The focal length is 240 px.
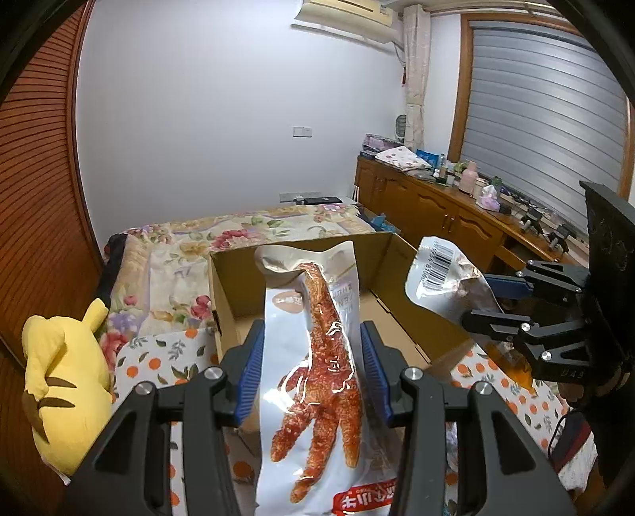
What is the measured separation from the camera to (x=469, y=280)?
0.482 feet

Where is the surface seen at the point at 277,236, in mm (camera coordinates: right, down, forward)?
(-189, -132, 1199)

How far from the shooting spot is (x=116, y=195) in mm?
1435

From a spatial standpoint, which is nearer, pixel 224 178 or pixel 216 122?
pixel 216 122

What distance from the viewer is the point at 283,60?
1.429 m

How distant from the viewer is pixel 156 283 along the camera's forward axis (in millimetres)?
775

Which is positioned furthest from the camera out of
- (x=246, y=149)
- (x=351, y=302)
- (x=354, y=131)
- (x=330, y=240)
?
(x=354, y=131)

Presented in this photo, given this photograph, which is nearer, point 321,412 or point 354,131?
point 321,412

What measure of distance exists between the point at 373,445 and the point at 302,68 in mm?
2205

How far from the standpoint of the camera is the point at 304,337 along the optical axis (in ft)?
0.379

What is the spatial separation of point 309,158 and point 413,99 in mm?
1095

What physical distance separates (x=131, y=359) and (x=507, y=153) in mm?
2139

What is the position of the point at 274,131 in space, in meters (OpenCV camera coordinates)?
(-0.338, -1.081, 1.771)

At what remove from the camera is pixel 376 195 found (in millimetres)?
2087

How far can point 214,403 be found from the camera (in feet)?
0.213

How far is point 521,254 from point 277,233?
1376 mm

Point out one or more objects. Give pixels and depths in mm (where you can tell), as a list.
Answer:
- yellow plush toy (60, 365)
- white chicken-foot snack pack (314, 377): 100 mm
- orange-print cover (159, 357): 288 mm
- wooden sideboard (449, 214): 1413 mm
- open cardboard box (401, 314): 397 mm

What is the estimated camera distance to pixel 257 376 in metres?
0.093
